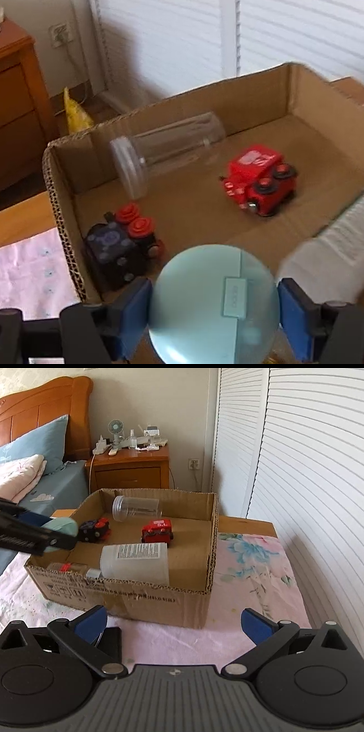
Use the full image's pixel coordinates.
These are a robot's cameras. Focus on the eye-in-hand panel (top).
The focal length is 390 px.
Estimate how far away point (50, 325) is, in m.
0.093
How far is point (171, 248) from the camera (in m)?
0.288
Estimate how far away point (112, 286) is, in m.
0.255
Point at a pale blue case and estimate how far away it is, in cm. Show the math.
Pixel: (214, 313)
Edges: (151, 305), (278, 321)
Size in pixels = √((278 - 151)² + (321 - 305)²) = 128 px
True size ≈ 4.6 cm
Distance = focal length · true size / size in pixels = 390 · 4.6 / 128 = 14.0 cm
